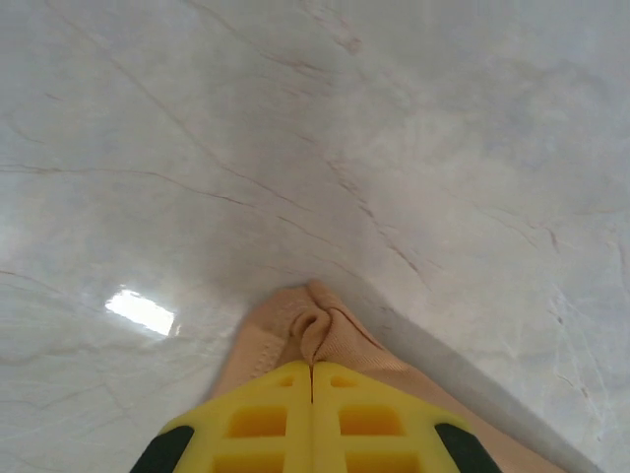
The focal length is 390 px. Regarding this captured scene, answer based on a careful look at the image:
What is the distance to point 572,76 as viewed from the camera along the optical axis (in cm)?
9.5

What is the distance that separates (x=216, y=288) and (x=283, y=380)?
0.113ft

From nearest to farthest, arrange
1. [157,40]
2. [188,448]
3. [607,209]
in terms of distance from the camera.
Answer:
[188,448] → [157,40] → [607,209]

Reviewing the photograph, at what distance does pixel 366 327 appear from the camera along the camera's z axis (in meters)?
0.112

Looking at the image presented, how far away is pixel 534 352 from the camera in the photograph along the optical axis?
121 mm

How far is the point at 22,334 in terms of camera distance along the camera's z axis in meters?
0.103

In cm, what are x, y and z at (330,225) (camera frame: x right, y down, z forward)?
(0.5, -0.3, 10.1)

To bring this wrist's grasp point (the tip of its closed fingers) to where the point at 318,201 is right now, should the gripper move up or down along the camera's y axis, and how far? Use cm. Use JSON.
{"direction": "up", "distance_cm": 4.4}

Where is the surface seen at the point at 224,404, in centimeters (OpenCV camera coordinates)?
(-1.5, 3.0, 7.0)

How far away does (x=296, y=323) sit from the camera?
0.342 feet

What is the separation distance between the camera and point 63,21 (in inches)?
3.20

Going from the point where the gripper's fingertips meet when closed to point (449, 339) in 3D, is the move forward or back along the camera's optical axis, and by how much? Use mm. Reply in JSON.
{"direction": "forward", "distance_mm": 24}

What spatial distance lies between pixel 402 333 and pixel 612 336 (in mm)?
70

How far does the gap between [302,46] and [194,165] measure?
0.037 meters

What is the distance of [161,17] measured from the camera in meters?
0.083

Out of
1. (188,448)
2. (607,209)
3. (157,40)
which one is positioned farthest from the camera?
(607,209)

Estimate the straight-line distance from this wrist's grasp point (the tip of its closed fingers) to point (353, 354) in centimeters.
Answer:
1.8

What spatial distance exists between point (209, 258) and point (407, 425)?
62 mm

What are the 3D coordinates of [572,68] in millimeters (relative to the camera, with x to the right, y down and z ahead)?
(65, -42, 94)

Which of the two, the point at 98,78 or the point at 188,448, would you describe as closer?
the point at 188,448

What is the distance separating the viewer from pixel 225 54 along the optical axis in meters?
0.086

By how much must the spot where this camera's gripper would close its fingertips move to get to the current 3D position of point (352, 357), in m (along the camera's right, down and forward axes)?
(0.011, -0.003, 0.013)

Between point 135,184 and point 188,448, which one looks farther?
point 135,184

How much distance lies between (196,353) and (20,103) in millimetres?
75

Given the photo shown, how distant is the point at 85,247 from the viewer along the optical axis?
97mm

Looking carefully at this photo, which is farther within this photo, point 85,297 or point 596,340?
point 596,340

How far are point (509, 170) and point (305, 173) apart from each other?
0.054 metres
